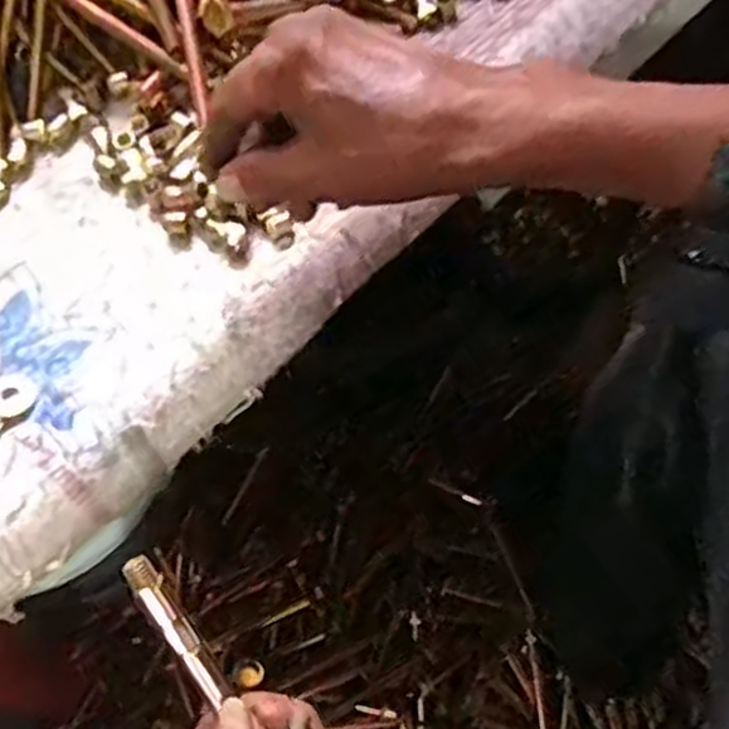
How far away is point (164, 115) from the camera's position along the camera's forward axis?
526mm

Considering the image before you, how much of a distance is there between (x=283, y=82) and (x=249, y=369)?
0.510ft

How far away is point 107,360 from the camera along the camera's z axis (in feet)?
1.52

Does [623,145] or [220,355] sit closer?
[623,145]

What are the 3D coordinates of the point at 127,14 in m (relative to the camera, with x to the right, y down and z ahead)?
(-0.130, -0.190, 0.517)

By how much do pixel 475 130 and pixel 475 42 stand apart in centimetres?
21.8

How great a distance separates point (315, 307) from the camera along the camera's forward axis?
476 mm

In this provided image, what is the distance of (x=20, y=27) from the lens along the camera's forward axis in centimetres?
52.0

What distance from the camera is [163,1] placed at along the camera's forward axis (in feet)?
1.68

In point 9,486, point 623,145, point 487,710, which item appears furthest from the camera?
point 487,710

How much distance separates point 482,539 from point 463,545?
0.02m

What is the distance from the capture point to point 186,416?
0.45 meters

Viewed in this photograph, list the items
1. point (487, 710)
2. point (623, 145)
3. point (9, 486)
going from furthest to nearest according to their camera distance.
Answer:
point (487, 710)
point (9, 486)
point (623, 145)

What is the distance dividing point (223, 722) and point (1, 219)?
1.088 ft

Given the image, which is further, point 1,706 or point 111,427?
point 1,706

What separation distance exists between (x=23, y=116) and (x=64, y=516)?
244mm

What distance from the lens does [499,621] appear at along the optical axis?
0.76 m

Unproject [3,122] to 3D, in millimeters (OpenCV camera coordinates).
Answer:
(-203, -133, 520)

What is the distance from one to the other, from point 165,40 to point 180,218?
0.10m

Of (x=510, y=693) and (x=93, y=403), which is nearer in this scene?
(x=93, y=403)

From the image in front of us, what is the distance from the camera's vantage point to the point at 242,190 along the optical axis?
414 millimetres

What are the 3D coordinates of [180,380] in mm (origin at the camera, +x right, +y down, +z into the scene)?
(-94, 10, 454)

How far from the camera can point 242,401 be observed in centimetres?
46.4
